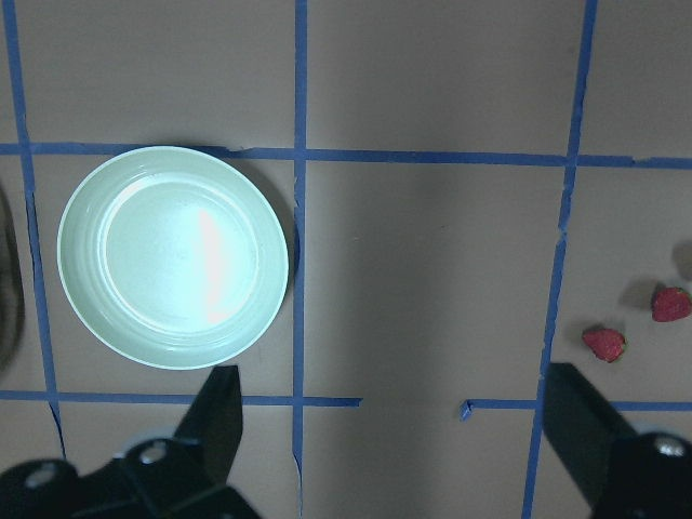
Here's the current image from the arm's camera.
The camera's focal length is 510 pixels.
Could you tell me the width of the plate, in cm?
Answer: 19.5
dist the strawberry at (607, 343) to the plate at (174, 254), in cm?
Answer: 39.6
